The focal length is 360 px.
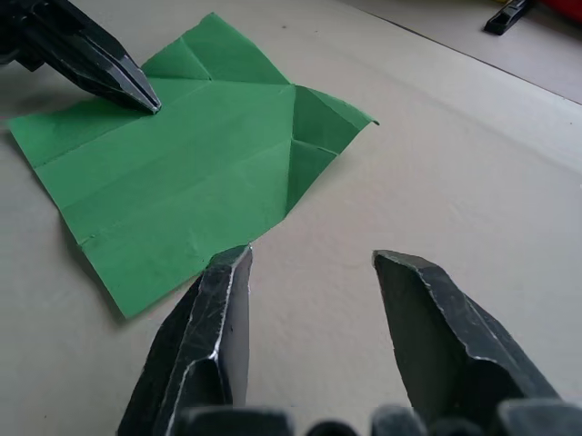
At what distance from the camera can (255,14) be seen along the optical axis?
0.261 metres

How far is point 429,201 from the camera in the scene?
160 millimetres

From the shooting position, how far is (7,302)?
0.137 meters

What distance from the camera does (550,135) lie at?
185 millimetres

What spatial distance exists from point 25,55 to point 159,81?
0.230 ft

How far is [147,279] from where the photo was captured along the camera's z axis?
14.4 cm

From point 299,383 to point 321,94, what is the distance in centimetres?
15.1

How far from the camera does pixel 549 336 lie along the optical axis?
0.124 metres

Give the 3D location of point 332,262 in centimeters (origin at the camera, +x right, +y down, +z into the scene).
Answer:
(1.6, 1.9, 14.2)

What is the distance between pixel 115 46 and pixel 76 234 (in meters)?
0.105

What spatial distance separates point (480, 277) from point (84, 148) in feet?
0.652

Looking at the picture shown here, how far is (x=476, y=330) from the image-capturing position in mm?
62

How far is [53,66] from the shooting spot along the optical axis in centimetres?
18.8

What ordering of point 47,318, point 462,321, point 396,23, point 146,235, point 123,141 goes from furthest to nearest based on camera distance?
point 396,23, point 123,141, point 146,235, point 47,318, point 462,321

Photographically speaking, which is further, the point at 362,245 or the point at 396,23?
the point at 396,23

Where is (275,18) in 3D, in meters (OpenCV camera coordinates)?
(-0.012, -0.143, 0.257)

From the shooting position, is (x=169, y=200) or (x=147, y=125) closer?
(x=169, y=200)

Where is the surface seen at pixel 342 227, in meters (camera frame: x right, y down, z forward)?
(0.022, 0.005, 0.152)

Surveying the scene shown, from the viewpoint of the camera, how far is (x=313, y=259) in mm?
143

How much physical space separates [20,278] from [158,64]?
0.483 feet

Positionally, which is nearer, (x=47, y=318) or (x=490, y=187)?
(x=47, y=318)

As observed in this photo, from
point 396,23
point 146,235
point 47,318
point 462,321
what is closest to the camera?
point 462,321

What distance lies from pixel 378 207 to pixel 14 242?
16.2 cm
